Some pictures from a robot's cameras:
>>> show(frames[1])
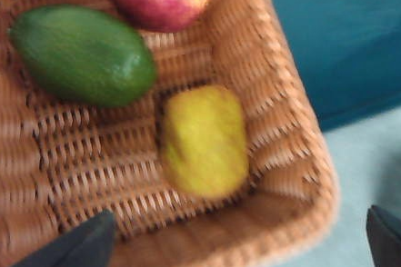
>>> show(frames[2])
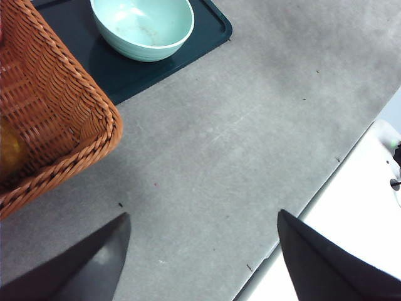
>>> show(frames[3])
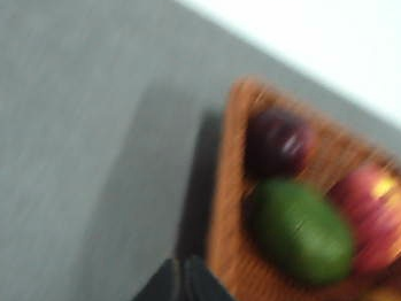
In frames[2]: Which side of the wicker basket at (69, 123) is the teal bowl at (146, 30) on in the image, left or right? right
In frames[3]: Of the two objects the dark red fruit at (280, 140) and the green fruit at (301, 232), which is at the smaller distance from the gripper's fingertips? green fruit
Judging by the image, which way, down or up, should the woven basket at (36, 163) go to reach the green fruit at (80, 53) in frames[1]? up
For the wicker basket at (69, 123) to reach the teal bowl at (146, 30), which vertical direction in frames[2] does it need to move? up
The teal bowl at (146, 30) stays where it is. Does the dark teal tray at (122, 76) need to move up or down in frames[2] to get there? up
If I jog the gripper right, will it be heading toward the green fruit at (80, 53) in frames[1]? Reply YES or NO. NO
